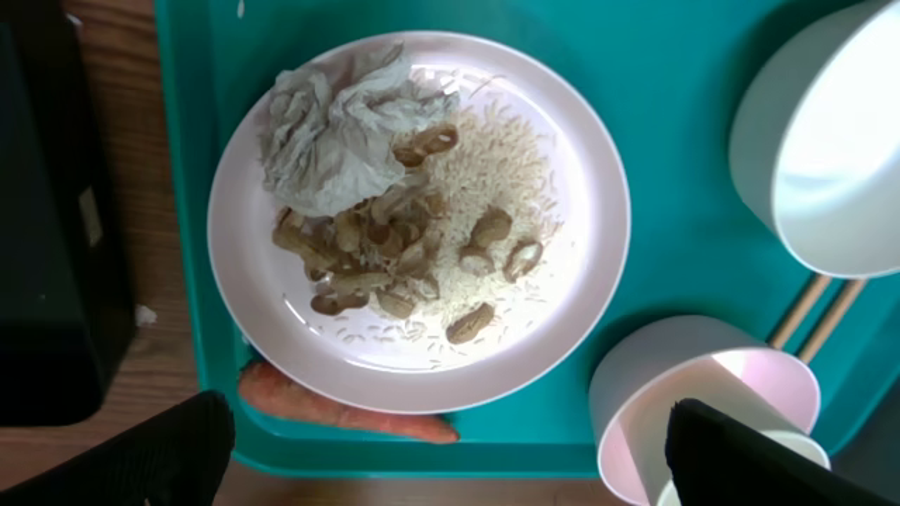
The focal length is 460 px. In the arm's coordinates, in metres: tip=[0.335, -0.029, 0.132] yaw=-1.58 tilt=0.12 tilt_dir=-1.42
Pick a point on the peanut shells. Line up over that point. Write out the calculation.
Peanut shells: pixel (381, 245)
Going straight down, the gripper lands at: (421, 234)
Gap right in the picture ≈ -0.016 m
Gap up in the picture ≈ -0.005 m
Picture right, in the arm's axes = (cos(yaw), sin(yaw)) = (cos(-1.58), sin(-1.58)) = (-0.009, -1.000)
Picture up, in the arm's axes = (-sin(yaw), cos(yaw)) = (1.000, -0.009)
Move = gap right · picture right + gap up · picture up = -0.016 · (-0.009, -1.000) + (-0.005) · (1.000, -0.009) = (-0.005, 0.016) m
Target = tip + move = (0.335, -0.029) + (-0.005, 0.016) = (0.330, -0.013) m
Distance to move = √((-0.005)² + 0.016²) = 0.017 m
Lined up to begin with (within 0.02 m)? 0.017 < 0.02, so yes
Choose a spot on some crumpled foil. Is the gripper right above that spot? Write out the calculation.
Crumpled foil: pixel (339, 118)
Going straight down, the gripper lands at: (421, 234)
Gap right in the picture ≈ -0.028 m
Gap up in the picture ≈ 0.047 m
Picture right, in the arm's axes = (cos(yaw), sin(yaw)) = (cos(-1.58), sin(-1.58)) = (-0.009, -1.000)
Picture up, in the arm's axes = (-sin(yaw), cos(yaw)) = (1.000, -0.009)
Move = gap right · picture right + gap up · picture up = -0.028 · (-0.009, -1.000) + 0.047 · (1.000, -0.009) = (0.047, 0.028) m
Target = tip + move = (0.335, -0.029) + (0.047, 0.028) = (0.382, -0.001) m
Distance to move = √(0.047² + 0.028²) = 0.055 m
Lined up (within 0.02 m)? 0.055 ≥ 0.02, so no
